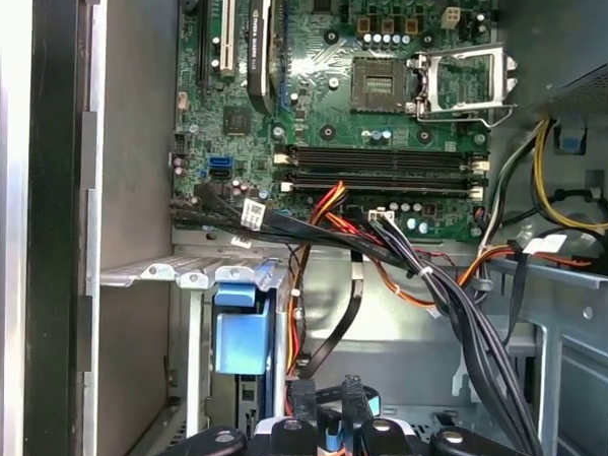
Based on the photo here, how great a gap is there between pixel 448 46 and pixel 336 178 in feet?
0.444

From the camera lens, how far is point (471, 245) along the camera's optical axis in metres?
0.322

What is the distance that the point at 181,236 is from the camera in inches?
12.74

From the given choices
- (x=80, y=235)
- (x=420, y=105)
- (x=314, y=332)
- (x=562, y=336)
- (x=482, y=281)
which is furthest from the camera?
(x=314, y=332)

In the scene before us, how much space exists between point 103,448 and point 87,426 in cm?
5.6

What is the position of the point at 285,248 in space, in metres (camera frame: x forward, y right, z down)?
(0.318, -0.014, 0.016)

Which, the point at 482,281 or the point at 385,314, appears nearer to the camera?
the point at 482,281

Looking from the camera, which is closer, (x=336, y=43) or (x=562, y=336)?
(x=562, y=336)

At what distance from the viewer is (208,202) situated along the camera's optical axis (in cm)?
26.5

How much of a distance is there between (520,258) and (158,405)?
10.70 inches

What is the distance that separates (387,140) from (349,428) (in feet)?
0.791

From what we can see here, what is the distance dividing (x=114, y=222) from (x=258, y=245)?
123 mm

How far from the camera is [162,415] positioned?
0.309 m

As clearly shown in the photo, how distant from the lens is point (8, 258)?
33.6 cm

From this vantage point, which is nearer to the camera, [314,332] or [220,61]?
[220,61]

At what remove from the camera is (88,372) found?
6.57 inches

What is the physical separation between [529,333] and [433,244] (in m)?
0.104

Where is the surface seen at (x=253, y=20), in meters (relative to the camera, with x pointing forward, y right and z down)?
(0.245, -0.031, -0.126)

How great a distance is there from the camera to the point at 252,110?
0.315 m

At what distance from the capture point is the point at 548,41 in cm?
24.9

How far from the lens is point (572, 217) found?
320 millimetres

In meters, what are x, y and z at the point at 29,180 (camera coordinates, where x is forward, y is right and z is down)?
(0.159, -0.110, -0.019)

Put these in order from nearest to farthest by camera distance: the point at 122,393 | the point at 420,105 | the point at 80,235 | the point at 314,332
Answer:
1. the point at 80,235
2. the point at 122,393
3. the point at 420,105
4. the point at 314,332
